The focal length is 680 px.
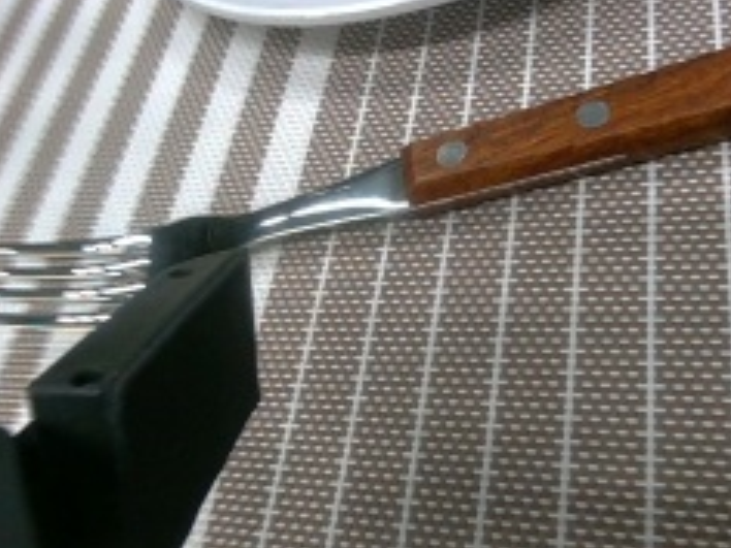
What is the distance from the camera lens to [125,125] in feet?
0.623

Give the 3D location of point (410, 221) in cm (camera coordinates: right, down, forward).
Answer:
(0.9, -1.1, 13.6)

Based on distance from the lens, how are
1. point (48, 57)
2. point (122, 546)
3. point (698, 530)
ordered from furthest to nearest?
1. point (48, 57)
2. point (698, 530)
3. point (122, 546)

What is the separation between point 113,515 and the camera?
6.8 cm

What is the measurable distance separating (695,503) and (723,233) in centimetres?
4.5

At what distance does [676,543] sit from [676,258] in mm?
46

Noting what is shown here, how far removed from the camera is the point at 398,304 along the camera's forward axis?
0.129 meters

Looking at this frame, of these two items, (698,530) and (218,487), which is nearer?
(698,530)

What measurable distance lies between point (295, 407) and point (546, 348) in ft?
0.158

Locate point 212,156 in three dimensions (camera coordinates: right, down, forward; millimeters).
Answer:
(-37, -29, 170)

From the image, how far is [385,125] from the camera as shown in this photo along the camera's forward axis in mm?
151

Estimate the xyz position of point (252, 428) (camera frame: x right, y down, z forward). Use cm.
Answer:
(-2.1, 2.9, 13.1)

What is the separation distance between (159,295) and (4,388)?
0.102m

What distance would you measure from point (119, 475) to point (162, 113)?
13.7cm

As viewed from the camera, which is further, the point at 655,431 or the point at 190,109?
the point at 190,109

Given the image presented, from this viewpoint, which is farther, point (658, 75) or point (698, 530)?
point (658, 75)

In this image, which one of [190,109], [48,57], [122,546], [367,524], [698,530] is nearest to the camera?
[122,546]

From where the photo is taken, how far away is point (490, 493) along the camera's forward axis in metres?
0.107

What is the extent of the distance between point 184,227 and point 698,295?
0.356 ft

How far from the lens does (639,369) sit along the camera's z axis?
0.104m

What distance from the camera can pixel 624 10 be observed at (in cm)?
13.7

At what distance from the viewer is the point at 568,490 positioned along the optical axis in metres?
0.102

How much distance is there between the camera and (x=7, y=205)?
0.195 m
